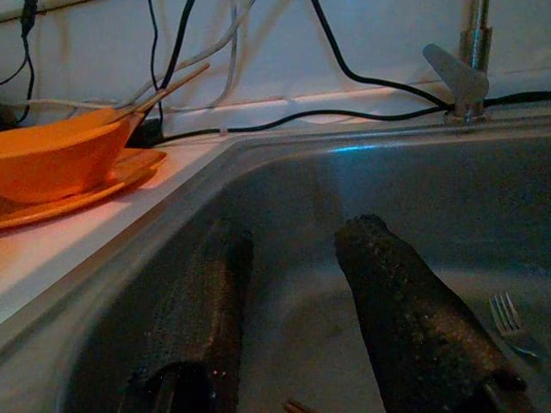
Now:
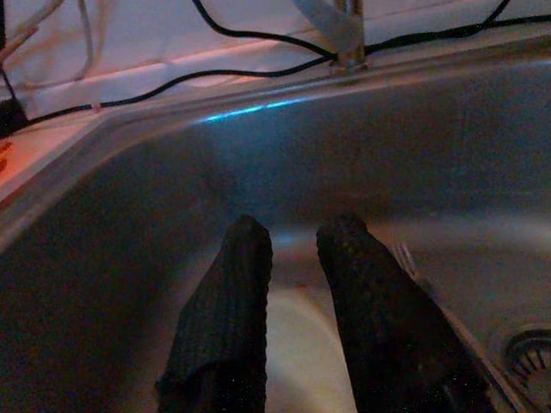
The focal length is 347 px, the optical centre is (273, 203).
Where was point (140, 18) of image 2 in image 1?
[274, 61]
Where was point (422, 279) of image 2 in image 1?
[527, 334]
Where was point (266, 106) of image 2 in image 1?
[382, 146]
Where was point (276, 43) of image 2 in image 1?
[394, 91]
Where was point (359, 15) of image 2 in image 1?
[484, 71]
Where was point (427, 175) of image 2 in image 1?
[539, 230]
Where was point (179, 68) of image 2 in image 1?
[299, 105]
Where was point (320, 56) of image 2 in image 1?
[435, 105]
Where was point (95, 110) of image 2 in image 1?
[222, 134]
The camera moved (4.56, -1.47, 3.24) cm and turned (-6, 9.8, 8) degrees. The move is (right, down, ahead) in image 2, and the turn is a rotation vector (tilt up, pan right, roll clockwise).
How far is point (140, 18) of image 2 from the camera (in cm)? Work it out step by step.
Same point in image 1: (274, 61)
Lens distortion: small
Corrected for the turn = (274, 61) rotated by (6, -9.8, -8) degrees = (189, 19)
Shift in x = 189 − 140 = 49 px
Pixels from centre = 189 − 273 = -84 px
Depth = (focal length × move right − pixels from centre × move ahead) ÷ shift = (347 × 4.56 − (-84) × 3.24) ÷ 49 = (1582.32 − (-272.16)) ÷ 49 = 1854.48 ÷ 49 = 37.8 cm
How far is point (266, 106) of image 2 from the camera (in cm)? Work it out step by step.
Same point in image 1: (382, 146)
Lens distortion: small
Corrected for the turn = (382, 146) rotated by (6, -9.8, -8) degrees = (310, 100)
Shift in x = 310 − 266 = 44 px
Pixels from centre = 310 − 273 = 37 px
Depth = (focal length × move right − pixels from centre × move ahead) ÷ shift = (347 × 4.56 − 37 × 3.24) ÷ 44 = (1582.32 − 119.88) ÷ 44 = 1462.44 ÷ 44 = 33.2 cm
